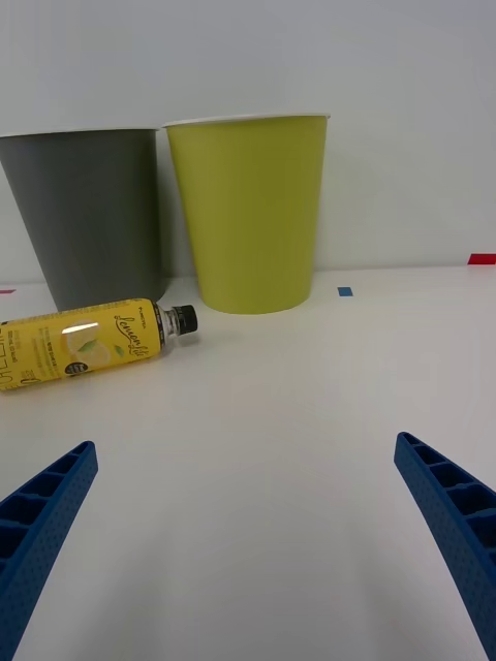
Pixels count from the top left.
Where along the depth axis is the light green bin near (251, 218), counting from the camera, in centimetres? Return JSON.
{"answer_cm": 46.4}
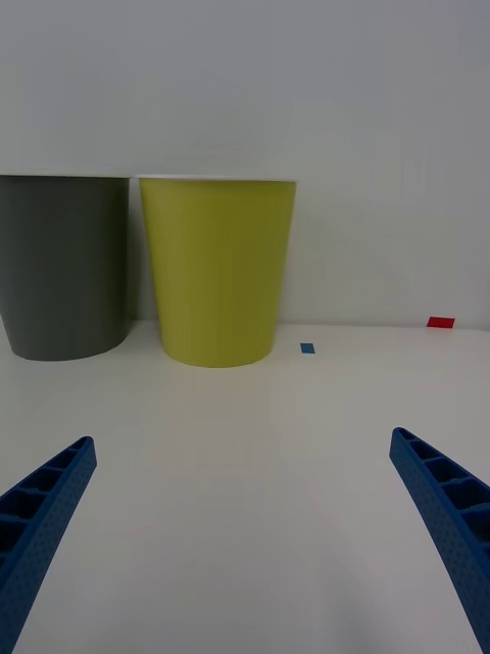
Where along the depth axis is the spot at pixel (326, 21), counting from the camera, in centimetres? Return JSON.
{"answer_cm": 52.3}
